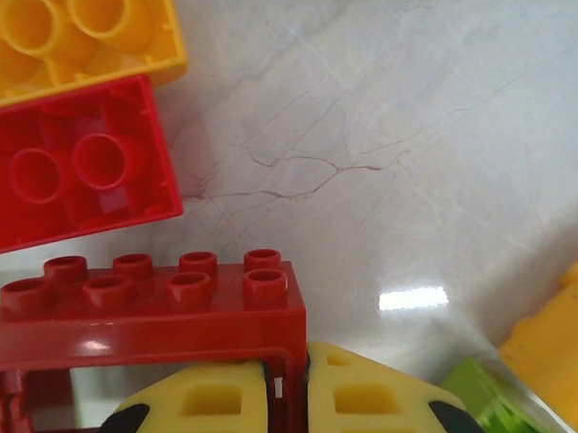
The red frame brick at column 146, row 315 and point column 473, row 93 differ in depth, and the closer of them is the red frame brick at column 146, row 315.
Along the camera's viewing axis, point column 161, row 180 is nine centimetres out.
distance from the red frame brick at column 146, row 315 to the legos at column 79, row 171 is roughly four centimetres
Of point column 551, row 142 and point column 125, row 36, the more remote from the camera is point column 551, row 142.
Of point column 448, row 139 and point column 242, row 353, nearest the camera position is point column 242, row 353.
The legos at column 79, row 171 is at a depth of eight centimetres.
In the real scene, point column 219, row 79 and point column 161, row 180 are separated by three centimetres, point to point.
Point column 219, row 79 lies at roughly ten centimetres from the camera.
